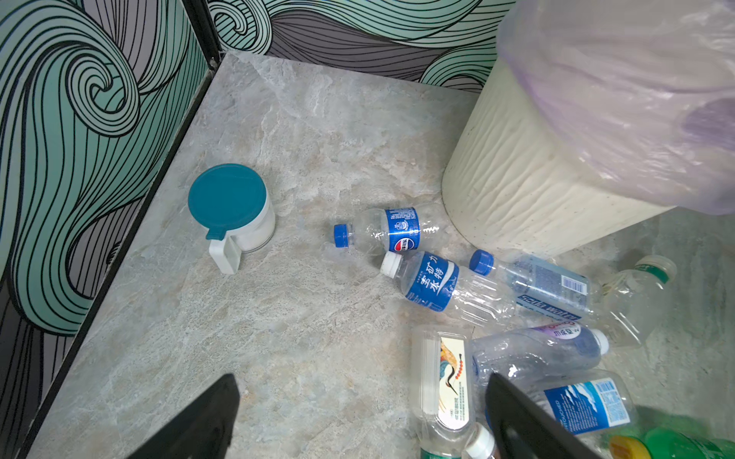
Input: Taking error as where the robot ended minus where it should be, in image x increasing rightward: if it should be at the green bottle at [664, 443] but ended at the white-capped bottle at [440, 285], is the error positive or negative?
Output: negative
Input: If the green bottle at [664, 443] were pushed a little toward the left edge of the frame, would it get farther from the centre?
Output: no
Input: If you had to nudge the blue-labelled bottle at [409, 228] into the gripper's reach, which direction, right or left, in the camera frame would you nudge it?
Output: left
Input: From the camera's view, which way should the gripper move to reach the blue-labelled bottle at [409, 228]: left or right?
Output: right
